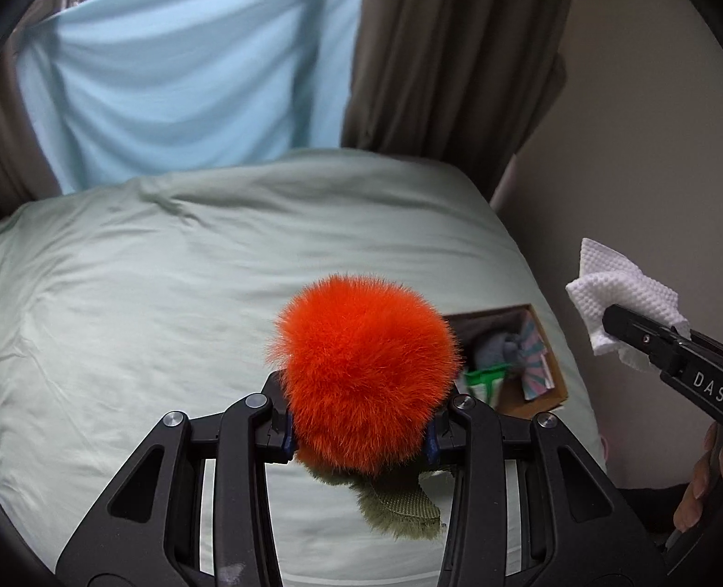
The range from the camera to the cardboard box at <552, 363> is 12.7 in.
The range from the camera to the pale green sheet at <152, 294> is 15.5 in.
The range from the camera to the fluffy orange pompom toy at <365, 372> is 2.7 in.
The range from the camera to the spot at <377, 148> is 26.1 in.
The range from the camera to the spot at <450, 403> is 3.2 in.
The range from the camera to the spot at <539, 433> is 2.5 in.
